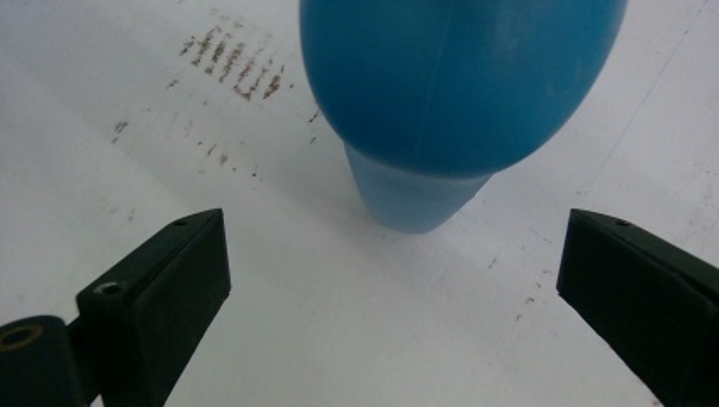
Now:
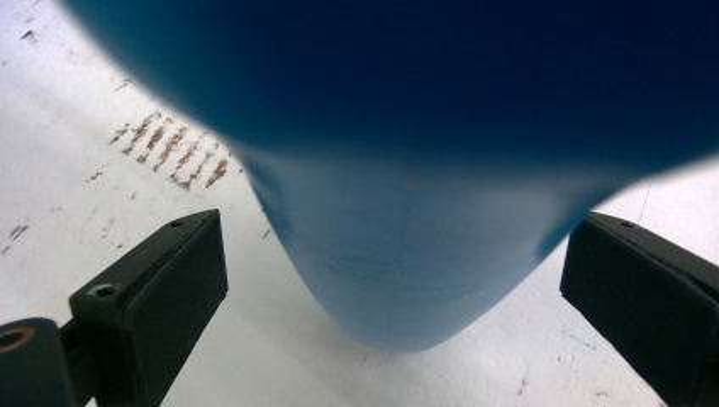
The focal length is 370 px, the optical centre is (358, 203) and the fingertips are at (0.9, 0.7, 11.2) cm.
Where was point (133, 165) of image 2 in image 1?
[202, 75]
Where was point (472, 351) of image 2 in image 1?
[460, 237]
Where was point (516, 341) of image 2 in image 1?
[494, 233]
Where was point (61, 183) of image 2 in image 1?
[147, 88]
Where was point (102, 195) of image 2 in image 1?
[180, 100]
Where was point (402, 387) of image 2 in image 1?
[408, 257]
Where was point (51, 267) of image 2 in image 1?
[150, 156]
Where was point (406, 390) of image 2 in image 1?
[410, 260]
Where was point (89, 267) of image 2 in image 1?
[178, 157]
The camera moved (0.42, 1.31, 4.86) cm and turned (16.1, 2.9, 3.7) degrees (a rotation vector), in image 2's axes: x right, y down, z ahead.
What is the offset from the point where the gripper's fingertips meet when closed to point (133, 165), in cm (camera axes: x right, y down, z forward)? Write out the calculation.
In image 1: (202, 75)
Lens distortion: small
Without the rotation = (202, 75) rotated by (-16.1, -2.9, -3.7) degrees = (184, 193)
Shift in x = 184 − 133 = 51 px
Pixels from centre = 184 − 358 = -174 px
Depth = (focal length × move right − pixels from centre × move ahead) / shift = (370 × 0.42 − (-174) × 4.86) / 51 = (155.4 − (-845.64)) / 51 = 1001.04 / 51 = 19.6 cm
Right of the camera ≈ -12.1 cm
Down from the camera ≈ -2.0 cm
Offset = (right, down, depth) − fingertips = (-12.1, -2.0, 19.6) − (0.9, 0.7, 11.2) = (-13.0, -2.7, 8.4) cm
Would closing now pinch that exact spot? no
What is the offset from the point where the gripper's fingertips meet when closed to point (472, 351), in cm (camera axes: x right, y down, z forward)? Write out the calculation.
In image 1: (460, 237)
Lens distortion: small
Without the rotation = (460, 237) rotated by (-16.1, -2.9, -3.7) degrees = (452, 340)
Shift in x = 452 − 472 = -20 px
Pixels from centre = 452 − 358 = 94 px
Depth = (focal length × move right − pixels from centre × move ahead) / shift = (370 × 0.42 − 94 × 4.86) / (-20) = (155.4 − 456.84) / (-20) = -301.44 / (-20) = 15.1 cm
Right of the camera = (x − centre x) × depth / focal length = (472 − 358) × 15.1 / 370 = 4.7 cm
Down from the camera = (y − centre y) × depth / focal length = (351 − 203) × 15.1 / 370 = 6.0 cm
Offset = (right, down, depth) − fingertips = (4.7, 6.0, 15.1) − (0.9, 0.7, 11.2) = (3.8, 5.3, 3.9) cm
Would closing now pinch that exact spot? no
